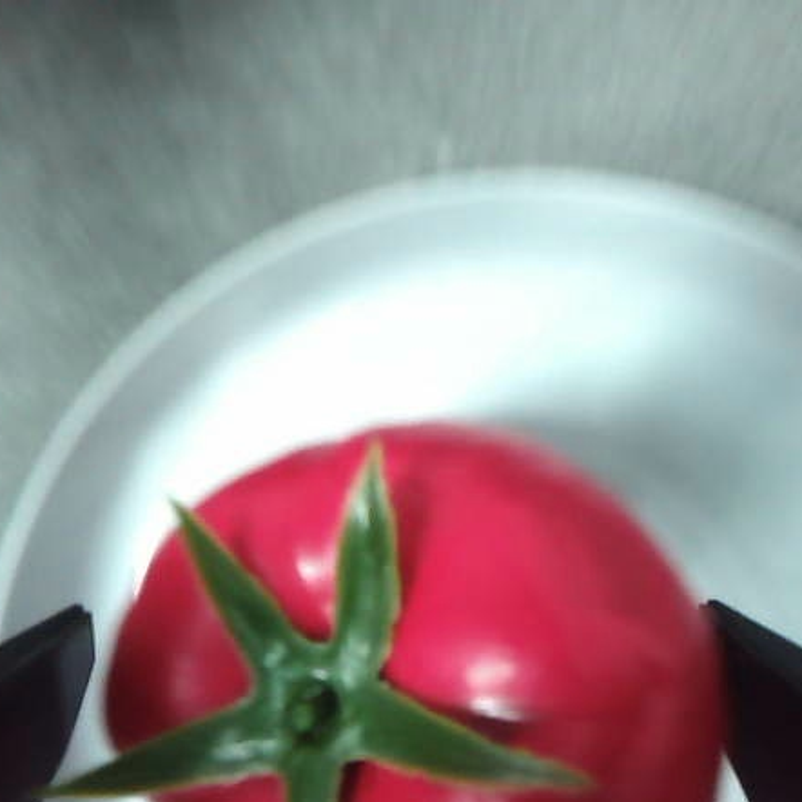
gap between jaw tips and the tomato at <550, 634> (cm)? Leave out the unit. 4.2
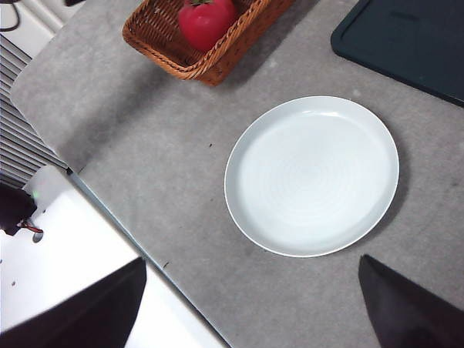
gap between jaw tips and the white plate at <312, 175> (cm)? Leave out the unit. 26.7
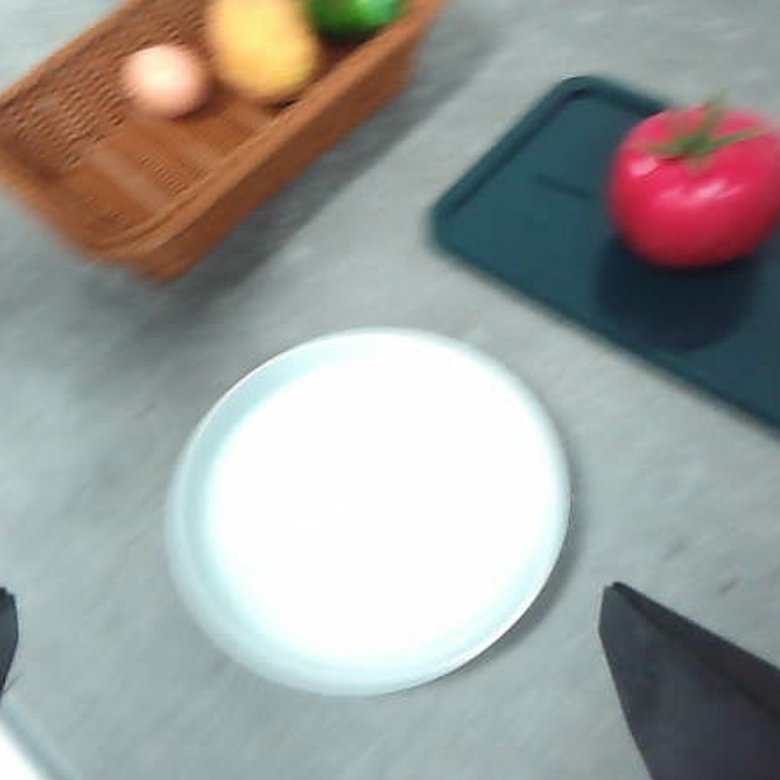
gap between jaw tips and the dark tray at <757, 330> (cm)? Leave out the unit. 35.4
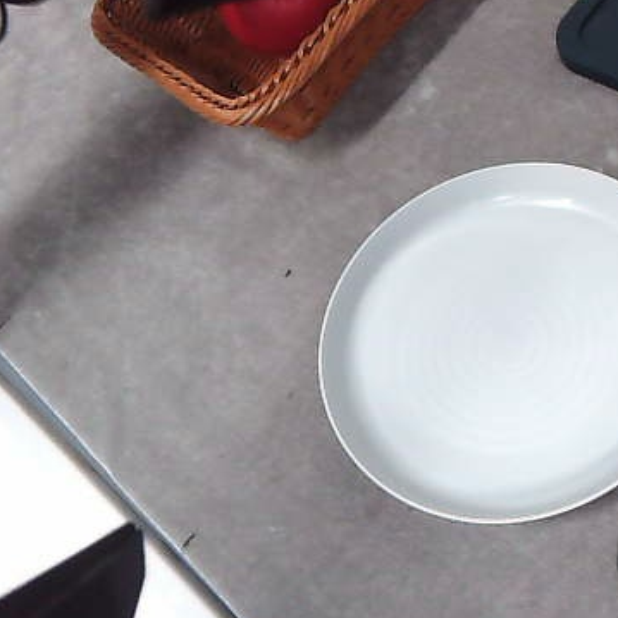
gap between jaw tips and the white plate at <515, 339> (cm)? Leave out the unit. 26.7
